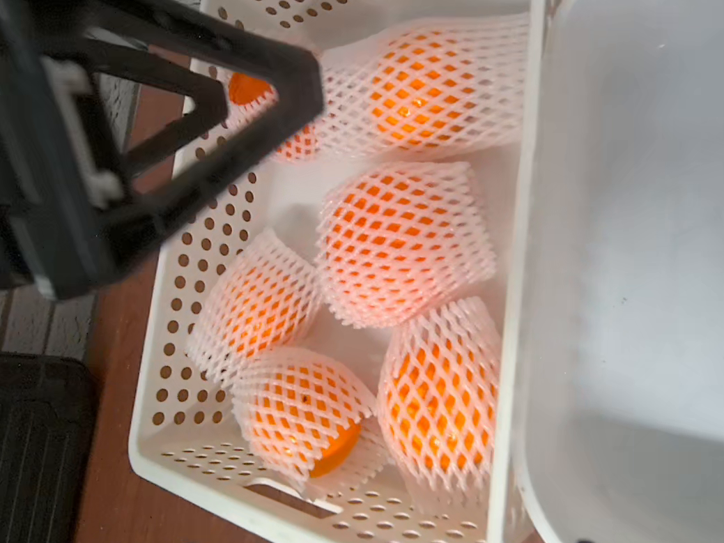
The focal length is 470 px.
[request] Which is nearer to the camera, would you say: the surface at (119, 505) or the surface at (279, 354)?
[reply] the surface at (279, 354)
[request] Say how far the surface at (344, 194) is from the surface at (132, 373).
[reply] 32.9 cm
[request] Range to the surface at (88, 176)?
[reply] 12.3 cm
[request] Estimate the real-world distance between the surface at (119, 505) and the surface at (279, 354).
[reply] 27.7 cm
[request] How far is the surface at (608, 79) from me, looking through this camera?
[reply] 22.8 cm
